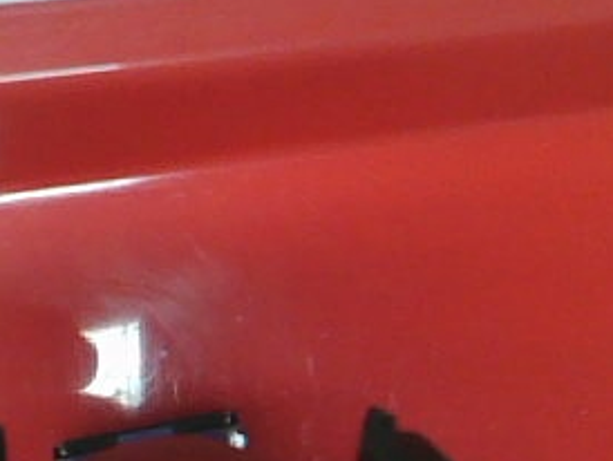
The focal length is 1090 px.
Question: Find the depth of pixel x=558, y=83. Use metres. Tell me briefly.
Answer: Pixel x=558, y=83 lies at roughly 0.209 metres from the camera.

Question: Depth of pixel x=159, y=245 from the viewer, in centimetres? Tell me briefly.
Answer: From where the picture was taken, pixel x=159, y=245 is about 19.7 centimetres away.

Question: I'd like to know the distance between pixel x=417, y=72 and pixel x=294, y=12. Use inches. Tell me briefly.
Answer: The actual distance between pixel x=417, y=72 and pixel x=294, y=12 is close to 1.0 inches.

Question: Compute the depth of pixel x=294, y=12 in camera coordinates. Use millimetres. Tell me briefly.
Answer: Along the camera's viewing axis, pixel x=294, y=12 is 180 millimetres out.

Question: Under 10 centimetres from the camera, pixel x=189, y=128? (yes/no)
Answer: No

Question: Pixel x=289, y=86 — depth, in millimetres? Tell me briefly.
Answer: The distance from the camera to pixel x=289, y=86 is 186 millimetres.

